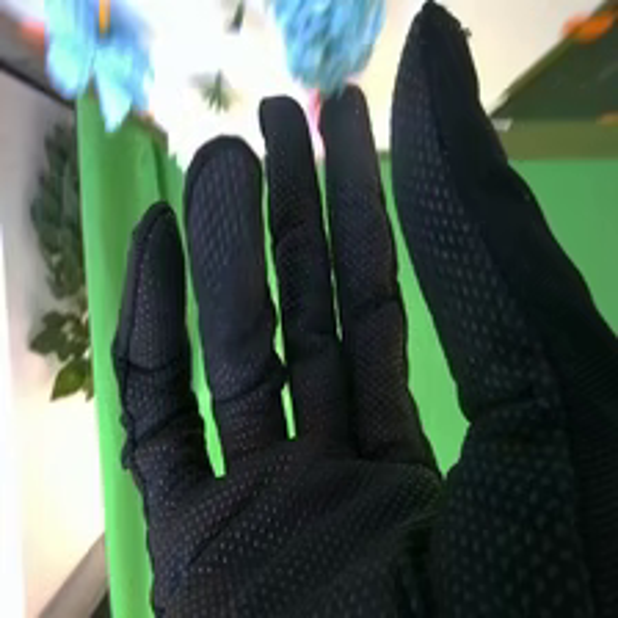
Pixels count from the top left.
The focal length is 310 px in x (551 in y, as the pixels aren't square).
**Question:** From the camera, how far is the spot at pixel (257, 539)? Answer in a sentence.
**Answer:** The z-distance from the camera to the spot at pixel (257, 539) is 3.2 in.

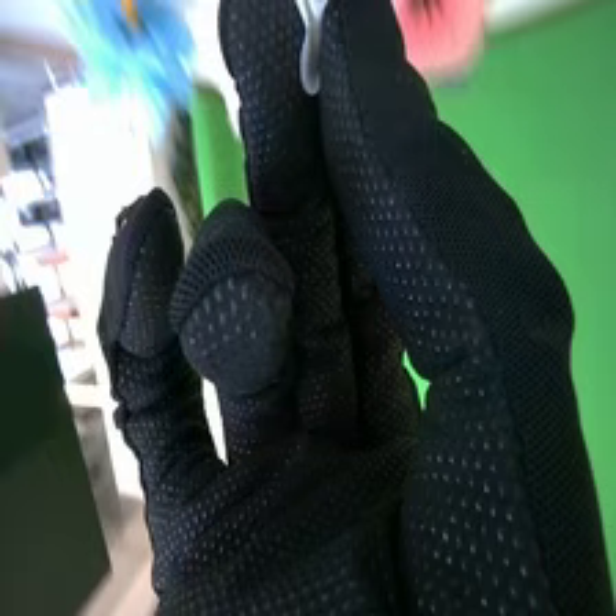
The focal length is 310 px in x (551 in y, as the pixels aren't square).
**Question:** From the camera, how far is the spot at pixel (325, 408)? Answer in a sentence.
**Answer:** The z-distance from the camera to the spot at pixel (325, 408) is 3.8 in.

